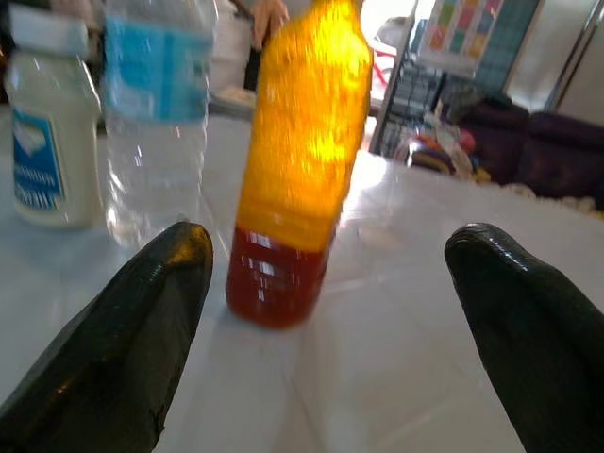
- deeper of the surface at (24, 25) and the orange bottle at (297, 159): the surface at (24, 25)
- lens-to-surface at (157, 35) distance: 212 mm
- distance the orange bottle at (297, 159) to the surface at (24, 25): 182 mm
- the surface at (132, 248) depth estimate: 266 mm
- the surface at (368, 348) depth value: 236 mm
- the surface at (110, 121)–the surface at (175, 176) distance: 51 mm
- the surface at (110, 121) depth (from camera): 240 mm
